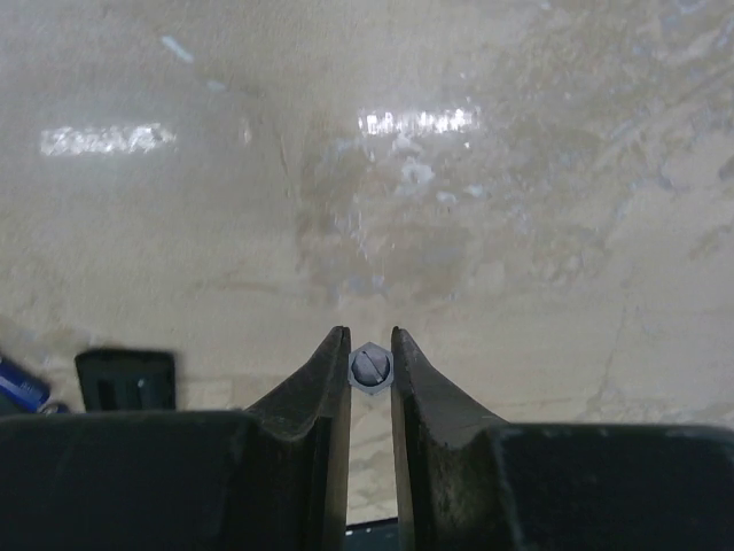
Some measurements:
how far behind the spot at (30,272), depth-wise, is the spot at (551,246)? No need to be exact. Answer: 3 cm
In the actual world, the spot at (490,218) is how far from the spot at (627,505)? No need to be exact. Answer: 17 cm
Depth estimate for the thin screwdriver @ (369,369), please. No need to be exact. Answer: 13 cm
Is the spot at (627,505) nearer to the camera than the spot at (54,282), or the other way round? Answer: The spot at (627,505)
What's the z-distance of the spot at (490,218) from the camera? No need to be exact. Answer: 19 cm
